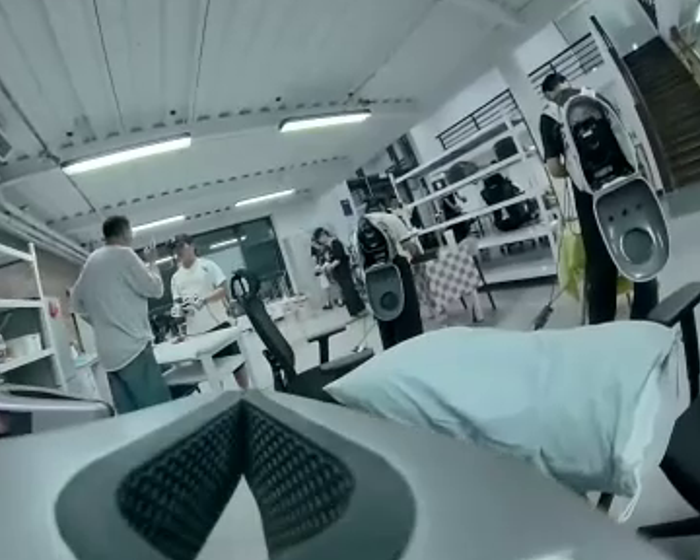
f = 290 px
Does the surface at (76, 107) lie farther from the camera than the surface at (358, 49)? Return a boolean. false
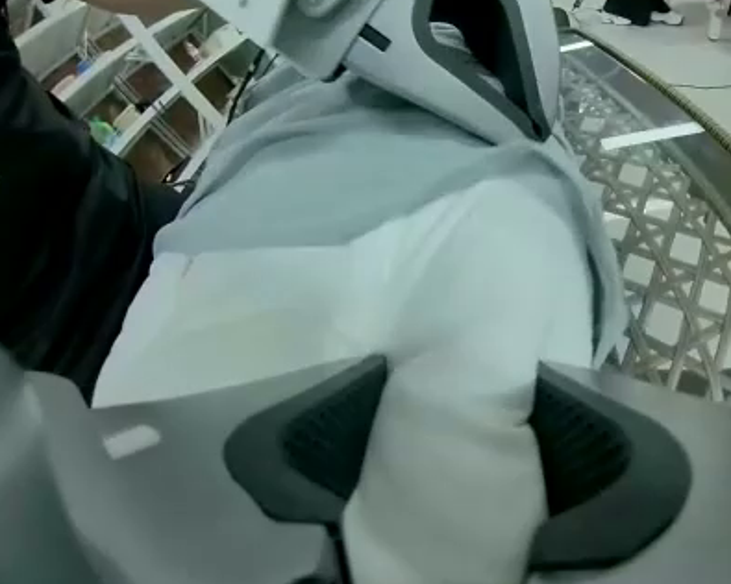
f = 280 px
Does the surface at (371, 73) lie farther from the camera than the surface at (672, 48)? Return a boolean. false
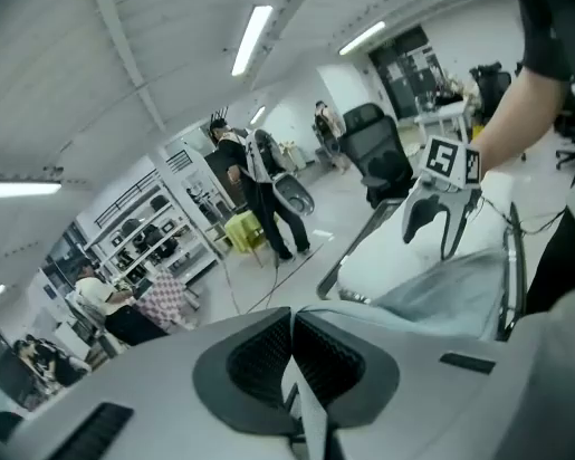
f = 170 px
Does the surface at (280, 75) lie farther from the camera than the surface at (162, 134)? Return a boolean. true
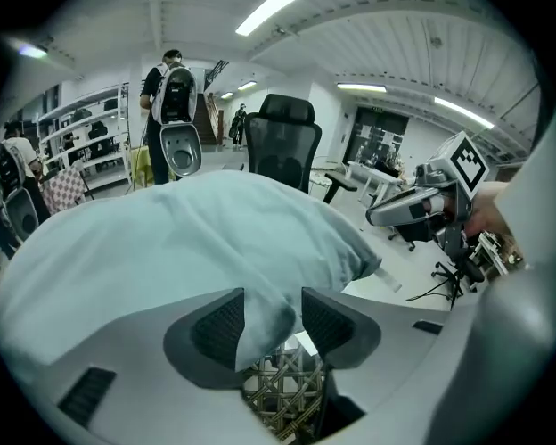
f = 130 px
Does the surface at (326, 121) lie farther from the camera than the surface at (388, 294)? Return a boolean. true
